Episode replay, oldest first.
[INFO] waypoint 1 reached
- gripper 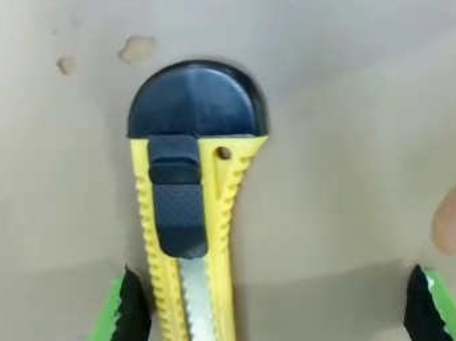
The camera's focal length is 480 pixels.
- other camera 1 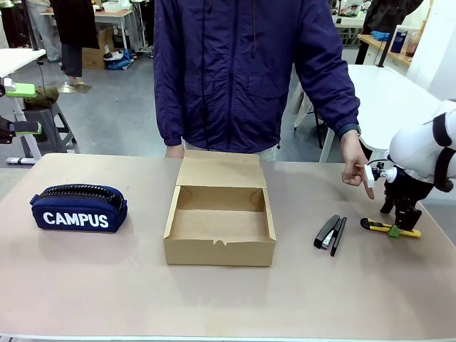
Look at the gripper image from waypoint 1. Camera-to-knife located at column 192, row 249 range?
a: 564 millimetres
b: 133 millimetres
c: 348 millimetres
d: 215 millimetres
b

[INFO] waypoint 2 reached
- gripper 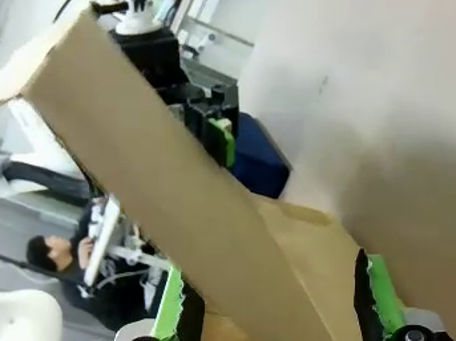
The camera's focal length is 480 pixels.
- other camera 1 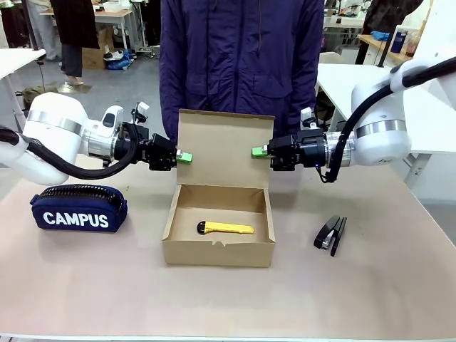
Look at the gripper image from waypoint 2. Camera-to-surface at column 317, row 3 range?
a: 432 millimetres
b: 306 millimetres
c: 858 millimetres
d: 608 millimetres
d

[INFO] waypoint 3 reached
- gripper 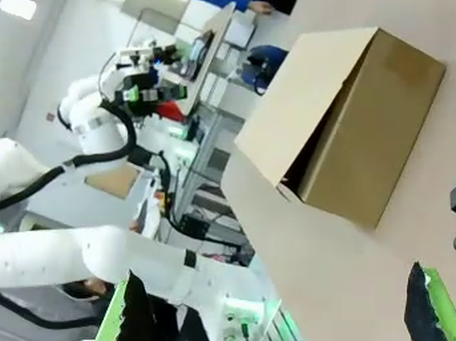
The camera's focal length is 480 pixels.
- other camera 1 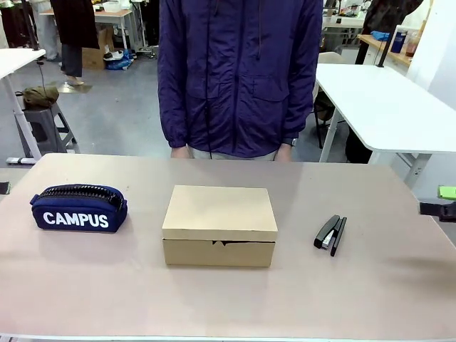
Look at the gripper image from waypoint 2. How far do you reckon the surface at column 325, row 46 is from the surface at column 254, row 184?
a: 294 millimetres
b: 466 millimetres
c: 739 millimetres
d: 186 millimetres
d

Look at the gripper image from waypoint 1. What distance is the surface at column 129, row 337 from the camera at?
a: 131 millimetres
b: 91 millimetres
a

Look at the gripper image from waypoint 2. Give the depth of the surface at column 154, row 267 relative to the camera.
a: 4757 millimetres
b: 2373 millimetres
b

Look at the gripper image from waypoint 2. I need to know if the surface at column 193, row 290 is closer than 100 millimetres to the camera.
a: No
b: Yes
a

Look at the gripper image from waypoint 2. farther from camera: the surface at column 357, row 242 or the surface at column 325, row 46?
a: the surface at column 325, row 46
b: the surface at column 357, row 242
a

